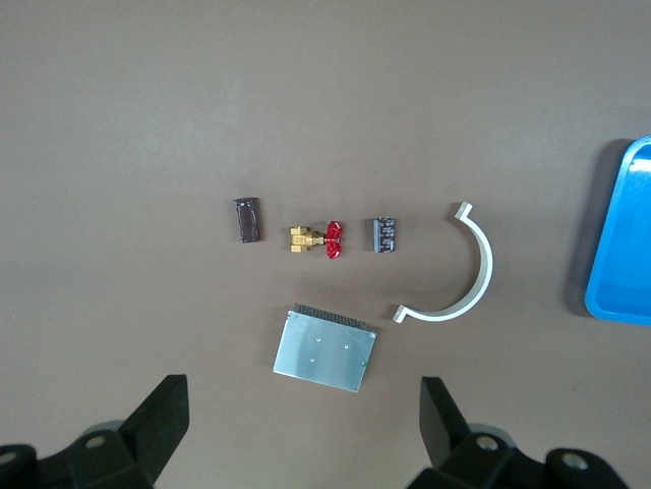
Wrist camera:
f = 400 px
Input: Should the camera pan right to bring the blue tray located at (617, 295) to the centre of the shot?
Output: yes
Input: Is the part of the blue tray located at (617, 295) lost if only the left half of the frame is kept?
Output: yes
